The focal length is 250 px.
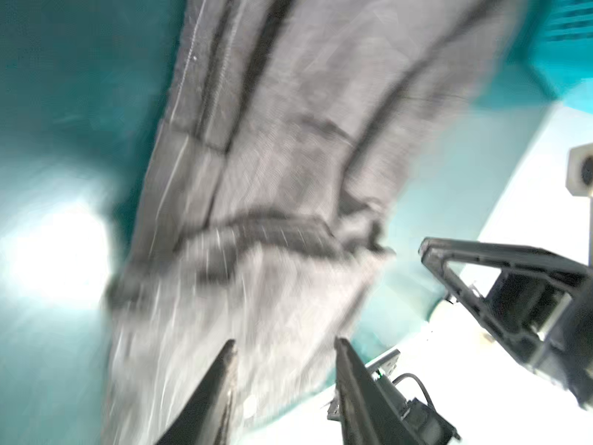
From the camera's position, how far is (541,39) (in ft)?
0.943

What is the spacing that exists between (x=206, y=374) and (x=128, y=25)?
123 millimetres

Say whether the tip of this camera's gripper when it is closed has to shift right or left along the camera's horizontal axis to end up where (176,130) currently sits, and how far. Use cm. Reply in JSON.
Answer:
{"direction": "left", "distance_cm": 5.4}

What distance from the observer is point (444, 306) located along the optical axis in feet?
1.852

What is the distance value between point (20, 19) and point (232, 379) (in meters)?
0.136

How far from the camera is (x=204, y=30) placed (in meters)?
0.106

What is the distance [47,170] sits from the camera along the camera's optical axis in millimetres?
96

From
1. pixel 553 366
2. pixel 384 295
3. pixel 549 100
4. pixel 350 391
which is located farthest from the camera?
pixel 549 100

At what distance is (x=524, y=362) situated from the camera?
16.1cm

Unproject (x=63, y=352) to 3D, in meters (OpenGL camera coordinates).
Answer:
(-0.126, -0.066, -0.131)

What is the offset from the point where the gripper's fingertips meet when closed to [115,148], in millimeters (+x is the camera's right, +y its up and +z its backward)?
(-76, 80, -12)

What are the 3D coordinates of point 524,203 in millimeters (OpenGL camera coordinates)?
(462, 36, -522)

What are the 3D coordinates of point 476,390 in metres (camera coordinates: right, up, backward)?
(0.427, -0.373, -0.617)

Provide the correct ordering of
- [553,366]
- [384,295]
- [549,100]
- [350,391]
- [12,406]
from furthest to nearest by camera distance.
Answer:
[549,100]
[384,295]
[553,366]
[12,406]
[350,391]

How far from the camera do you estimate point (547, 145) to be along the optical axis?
1.589 feet

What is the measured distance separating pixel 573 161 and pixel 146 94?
25.9 cm

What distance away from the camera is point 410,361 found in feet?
2.116

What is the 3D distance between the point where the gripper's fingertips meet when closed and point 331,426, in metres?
0.481

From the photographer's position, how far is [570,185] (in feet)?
0.574

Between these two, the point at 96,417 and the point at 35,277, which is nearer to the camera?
the point at 35,277

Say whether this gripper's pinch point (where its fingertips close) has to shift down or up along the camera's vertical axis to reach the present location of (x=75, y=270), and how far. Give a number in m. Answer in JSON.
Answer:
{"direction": "up", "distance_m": 0.027}

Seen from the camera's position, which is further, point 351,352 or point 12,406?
point 12,406

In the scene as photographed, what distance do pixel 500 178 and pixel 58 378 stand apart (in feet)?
2.064

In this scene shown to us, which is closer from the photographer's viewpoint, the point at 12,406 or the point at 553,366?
the point at 12,406

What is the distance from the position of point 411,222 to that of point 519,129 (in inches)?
11.13

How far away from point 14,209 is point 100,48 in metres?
0.069

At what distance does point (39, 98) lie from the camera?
0.087 metres
